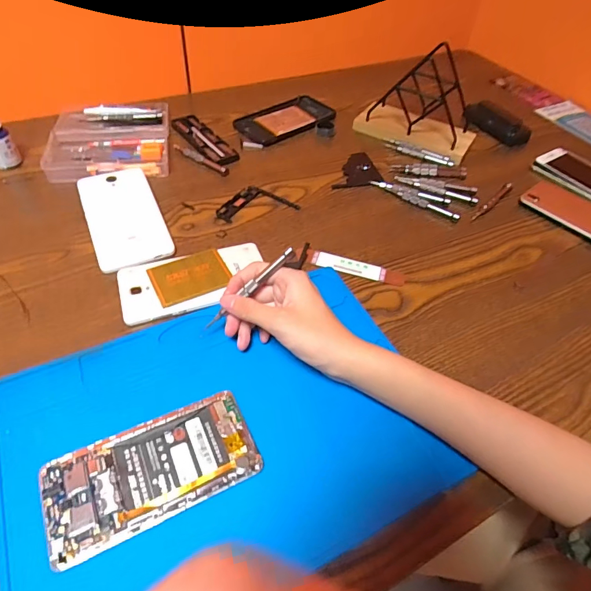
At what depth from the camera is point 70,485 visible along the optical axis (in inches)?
11.23

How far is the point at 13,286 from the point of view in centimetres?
40.7

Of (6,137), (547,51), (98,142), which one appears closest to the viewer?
(6,137)

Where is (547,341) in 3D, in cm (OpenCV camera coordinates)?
(24.4, 4.5, 40.7)

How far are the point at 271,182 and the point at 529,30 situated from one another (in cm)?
114.5

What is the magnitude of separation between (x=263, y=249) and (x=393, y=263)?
143 mm

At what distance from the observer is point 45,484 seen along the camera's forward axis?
0.937 ft

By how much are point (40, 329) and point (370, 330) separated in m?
0.298

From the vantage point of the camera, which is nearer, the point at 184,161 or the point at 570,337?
the point at 570,337

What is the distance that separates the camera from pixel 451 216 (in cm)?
51.2

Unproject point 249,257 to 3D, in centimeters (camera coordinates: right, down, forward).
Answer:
(-4.8, -4.0, 44.3)

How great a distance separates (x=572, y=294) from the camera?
1.468 ft

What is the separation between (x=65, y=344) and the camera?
1.202 feet

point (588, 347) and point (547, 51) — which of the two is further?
point (547, 51)

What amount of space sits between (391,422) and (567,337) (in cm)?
21.1

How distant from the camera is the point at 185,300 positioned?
1.298ft

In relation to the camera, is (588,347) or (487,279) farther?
(487,279)

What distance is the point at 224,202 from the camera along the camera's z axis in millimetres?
508

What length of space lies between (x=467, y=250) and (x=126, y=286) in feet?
1.223

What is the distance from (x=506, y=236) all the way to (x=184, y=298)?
38.1cm

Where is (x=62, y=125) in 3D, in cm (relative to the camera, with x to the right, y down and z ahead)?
(-31.6, -23.0, 56.8)

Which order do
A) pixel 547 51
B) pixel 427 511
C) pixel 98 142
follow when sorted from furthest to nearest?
pixel 547 51 → pixel 98 142 → pixel 427 511

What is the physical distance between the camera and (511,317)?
1.390 feet
